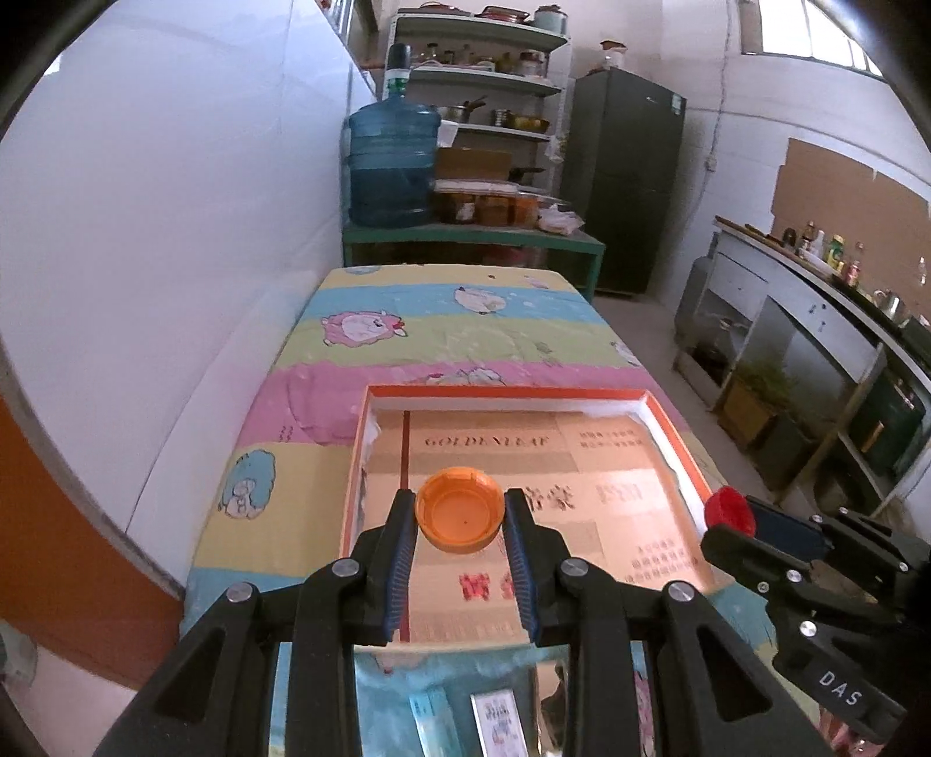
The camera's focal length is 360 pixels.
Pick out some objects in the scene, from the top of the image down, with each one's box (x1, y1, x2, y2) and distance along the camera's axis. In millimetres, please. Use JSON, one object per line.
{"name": "blue water jug", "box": [348, 43, 440, 228], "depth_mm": 790}
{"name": "dark gray refrigerator", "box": [560, 69, 685, 294], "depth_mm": 1545}
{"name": "metal pot", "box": [436, 95, 486, 123], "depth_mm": 1497}
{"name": "brown cardboard box", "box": [435, 147, 511, 181], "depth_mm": 922}
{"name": "white plastic bag", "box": [538, 204, 584, 236], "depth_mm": 988}
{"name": "green table", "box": [343, 222, 605, 302], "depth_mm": 985}

